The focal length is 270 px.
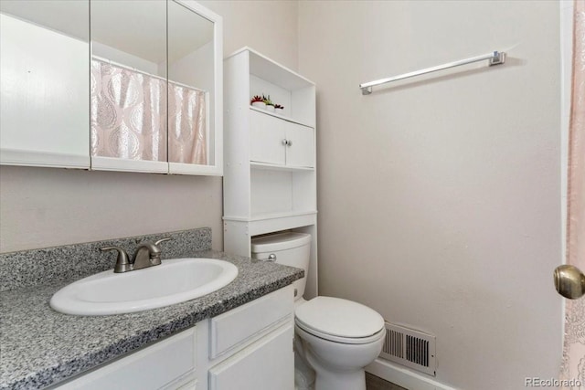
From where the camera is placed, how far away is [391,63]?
1.48 meters

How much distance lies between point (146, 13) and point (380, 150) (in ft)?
4.10

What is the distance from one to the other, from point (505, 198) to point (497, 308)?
49 centimetres

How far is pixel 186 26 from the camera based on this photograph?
3.79 ft

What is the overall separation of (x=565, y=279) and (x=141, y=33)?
4.61 feet

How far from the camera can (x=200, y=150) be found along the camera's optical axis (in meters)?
1.18

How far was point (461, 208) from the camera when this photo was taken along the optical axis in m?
1.29

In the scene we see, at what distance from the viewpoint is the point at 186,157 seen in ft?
3.71

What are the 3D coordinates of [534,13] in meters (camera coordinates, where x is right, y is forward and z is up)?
(1.01, 1.12, 0.76)

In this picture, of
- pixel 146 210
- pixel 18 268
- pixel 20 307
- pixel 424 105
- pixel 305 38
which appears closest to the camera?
pixel 20 307

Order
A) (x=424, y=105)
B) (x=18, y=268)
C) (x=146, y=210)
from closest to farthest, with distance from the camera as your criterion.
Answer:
(x=18, y=268), (x=146, y=210), (x=424, y=105)

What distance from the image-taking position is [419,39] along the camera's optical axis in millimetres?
1392

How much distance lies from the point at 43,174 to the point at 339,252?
1.42 meters

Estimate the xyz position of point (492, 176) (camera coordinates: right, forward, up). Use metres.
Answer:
(0.90, 1.21, 0.08)

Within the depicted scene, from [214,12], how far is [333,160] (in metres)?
1.01

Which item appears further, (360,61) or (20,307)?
(360,61)

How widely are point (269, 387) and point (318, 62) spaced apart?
1.76 m

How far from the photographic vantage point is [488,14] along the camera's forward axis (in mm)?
1217

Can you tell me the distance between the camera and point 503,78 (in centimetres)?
118

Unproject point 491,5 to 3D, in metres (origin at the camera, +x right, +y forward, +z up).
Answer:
(0.89, 1.21, 0.86)

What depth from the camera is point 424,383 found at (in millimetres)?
1356

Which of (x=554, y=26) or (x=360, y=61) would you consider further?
(x=360, y=61)

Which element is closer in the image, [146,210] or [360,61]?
[146,210]
